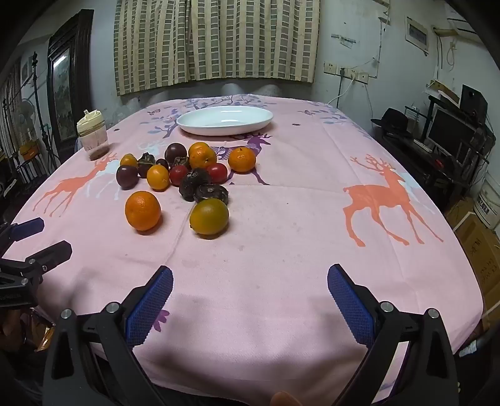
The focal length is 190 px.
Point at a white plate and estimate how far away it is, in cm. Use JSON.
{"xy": [219, 120], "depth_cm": 50.5}
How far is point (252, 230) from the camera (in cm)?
20.2
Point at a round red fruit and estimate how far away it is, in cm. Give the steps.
Position in the image: (217, 171)
Edges: (214, 163), (223, 182)
Apparent size = √((223 − 214)² + (182 − 163)²) = 21 px
True size ≈ 3.1 cm
Distance from the camera = focal length × true size ÷ apparent size = 190 × 3.1 ÷ 21 = 28.0 cm
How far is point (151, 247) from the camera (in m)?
0.18
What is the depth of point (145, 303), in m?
0.07
